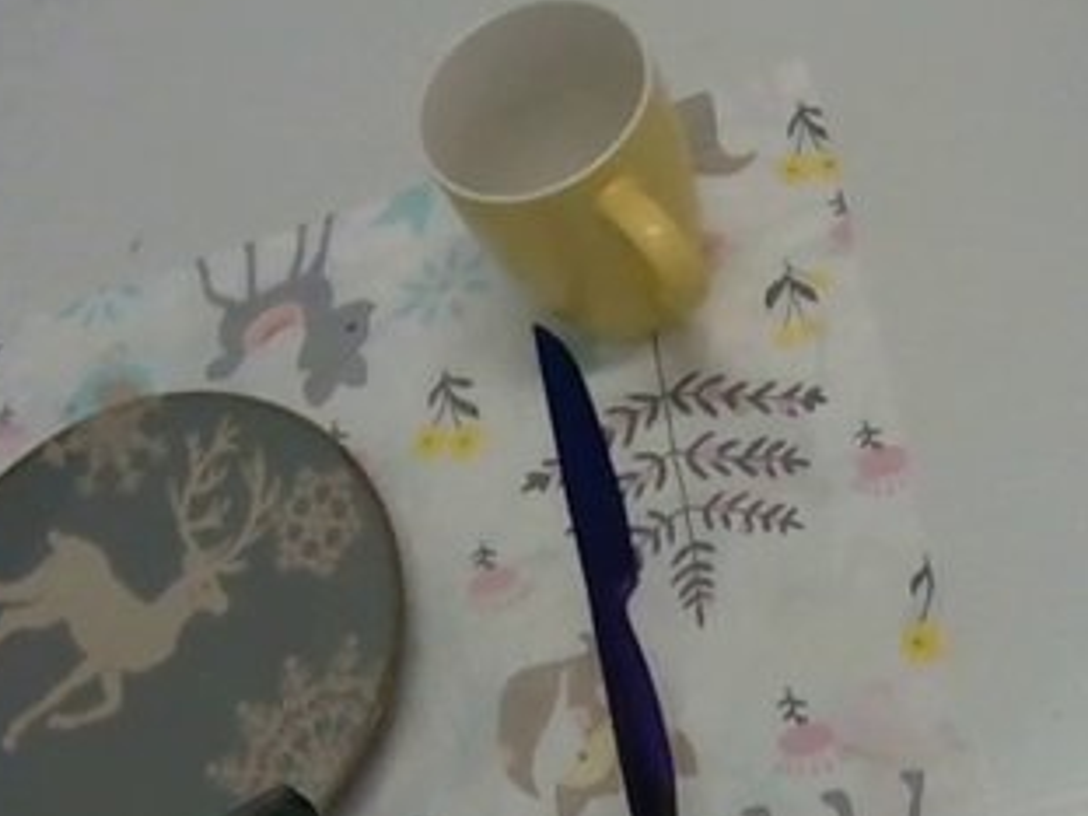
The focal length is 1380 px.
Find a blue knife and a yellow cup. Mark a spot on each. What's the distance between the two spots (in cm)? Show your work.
Blue knife: at (585, 467), depth ≈ 49.0 cm
Yellow cup: at (547, 117), depth ≈ 47.0 cm
Difference in the image plane ≈ 11.8 cm
Depth difference = 49.0 - 47.0 = 2.0 cm
Distance = √(difference in the image plane² + depth difference²) = √(11.8² + 2.0²) = 12.0 cm
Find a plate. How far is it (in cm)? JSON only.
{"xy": [152, 625], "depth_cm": 50.4}
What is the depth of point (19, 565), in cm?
52.2
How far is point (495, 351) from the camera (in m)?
0.520
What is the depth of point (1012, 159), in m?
0.497
